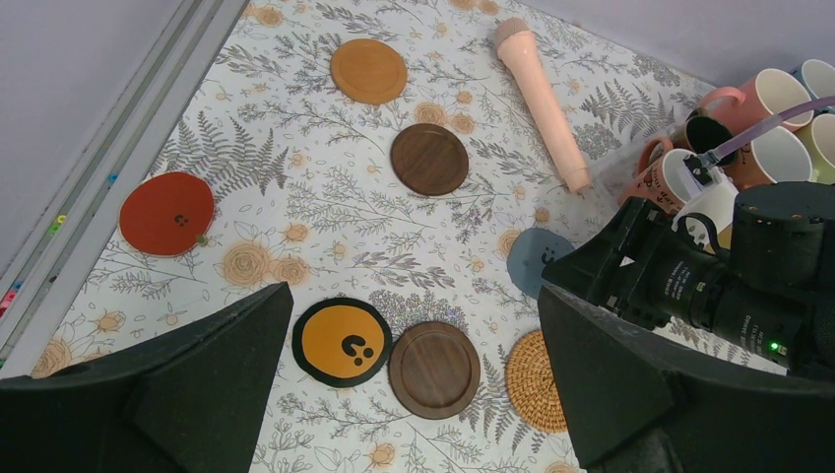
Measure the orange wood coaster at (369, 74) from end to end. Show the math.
True size ≈ 8.9 cm
Edges: (331, 71), (406, 71)
Size in pixels = 406 − 331 = 75 px
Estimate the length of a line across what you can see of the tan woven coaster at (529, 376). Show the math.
True size ≈ 8.8 cm
Edges: (519, 340), (542, 430)
Size in pixels = √((542 − 519)² + (430 − 340)²) = 93 px
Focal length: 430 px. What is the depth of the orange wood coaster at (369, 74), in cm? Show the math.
Distance from the camera = focal length × true size ÷ size in pixels = 430 × 8.9 ÷ 75 = 51.0 cm
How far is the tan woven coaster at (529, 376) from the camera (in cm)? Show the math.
Distance from the camera = focal length × true size ÷ size in pixels = 430 × 8.8 ÷ 93 = 40.7 cm
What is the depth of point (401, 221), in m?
0.449
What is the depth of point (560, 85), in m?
0.566
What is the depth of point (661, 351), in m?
0.087
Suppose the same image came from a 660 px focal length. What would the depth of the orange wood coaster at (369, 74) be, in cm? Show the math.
Distance from the camera = focal length × true size ÷ size in pixels = 660 × 8.9 ÷ 75 = 78.3 cm
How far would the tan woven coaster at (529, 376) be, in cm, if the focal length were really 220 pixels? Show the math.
Distance from the camera = focal length × true size ÷ size in pixels = 220 × 8.8 ÷ 93 = 20.8 cm
